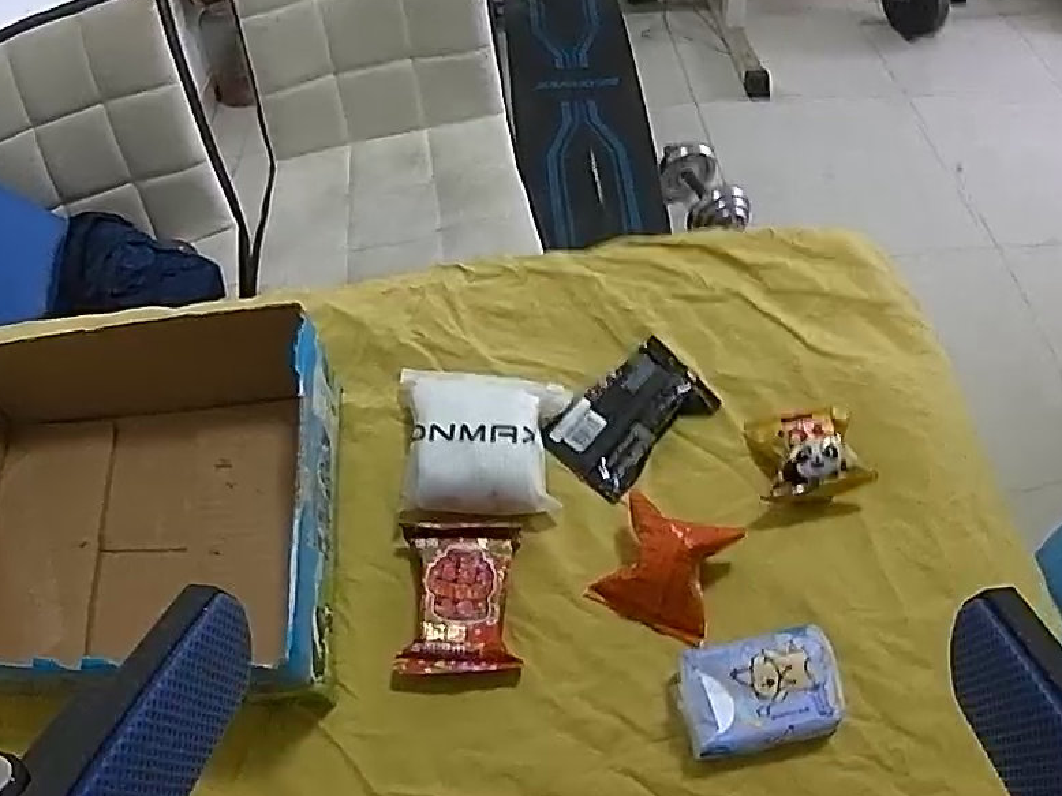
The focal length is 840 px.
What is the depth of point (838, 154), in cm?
194.4
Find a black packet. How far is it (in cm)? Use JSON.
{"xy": [628, 430], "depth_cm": 62.9}
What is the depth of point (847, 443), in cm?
61.6
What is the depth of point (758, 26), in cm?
230.0
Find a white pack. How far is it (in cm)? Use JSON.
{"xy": [474, 458], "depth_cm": 57.7}
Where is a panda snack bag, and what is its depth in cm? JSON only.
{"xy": [806, 460], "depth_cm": 57.0}
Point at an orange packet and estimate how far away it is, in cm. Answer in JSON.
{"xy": [662, 567], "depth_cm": 52.9}
